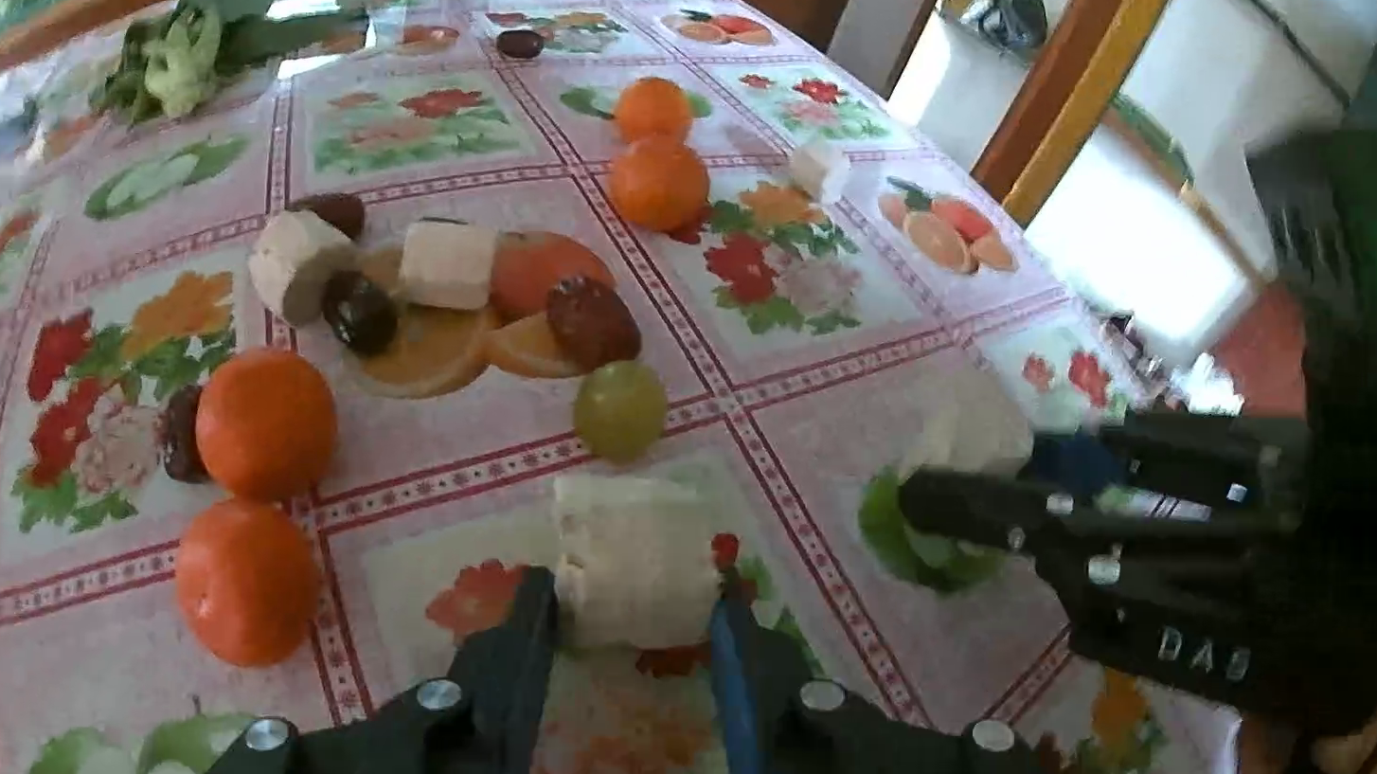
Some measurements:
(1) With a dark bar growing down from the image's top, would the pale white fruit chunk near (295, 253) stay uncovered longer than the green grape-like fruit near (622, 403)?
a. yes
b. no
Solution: b
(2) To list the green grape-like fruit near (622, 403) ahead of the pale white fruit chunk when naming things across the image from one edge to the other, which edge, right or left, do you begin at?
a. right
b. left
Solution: a
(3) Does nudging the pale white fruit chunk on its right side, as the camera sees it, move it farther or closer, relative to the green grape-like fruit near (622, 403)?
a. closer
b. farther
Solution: b
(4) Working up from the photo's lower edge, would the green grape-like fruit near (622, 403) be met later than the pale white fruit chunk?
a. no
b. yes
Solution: a
